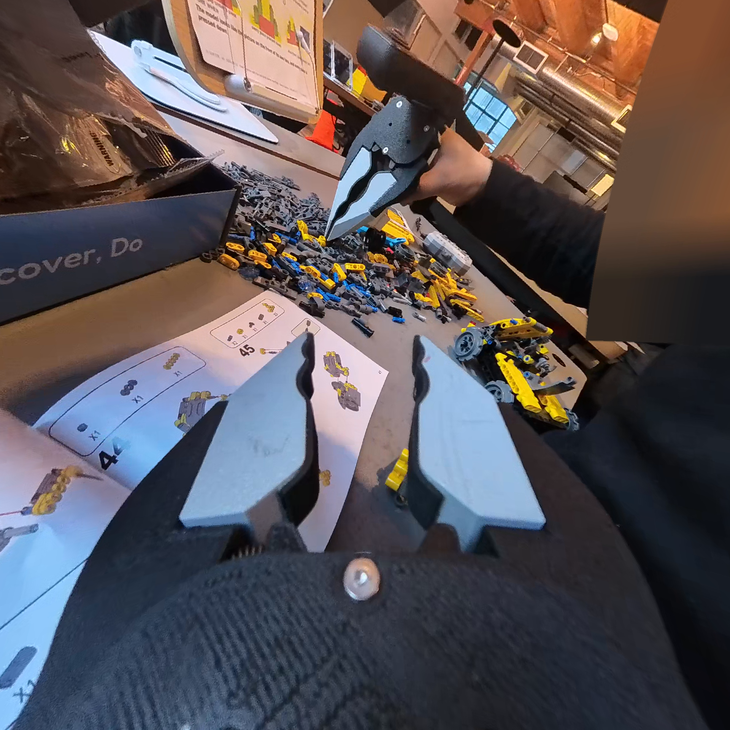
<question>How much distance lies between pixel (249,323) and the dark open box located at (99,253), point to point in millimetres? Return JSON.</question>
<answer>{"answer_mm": 88}</answer>
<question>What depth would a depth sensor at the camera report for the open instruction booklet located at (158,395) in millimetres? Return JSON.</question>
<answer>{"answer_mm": 142}</answer>
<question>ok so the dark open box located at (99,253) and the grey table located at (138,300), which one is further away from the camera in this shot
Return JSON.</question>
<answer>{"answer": "grey table"}</answer>
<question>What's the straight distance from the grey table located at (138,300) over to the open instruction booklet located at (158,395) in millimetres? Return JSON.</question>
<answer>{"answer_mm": 81}</answer>
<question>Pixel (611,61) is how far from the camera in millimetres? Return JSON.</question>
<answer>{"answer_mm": 4789}</answer>
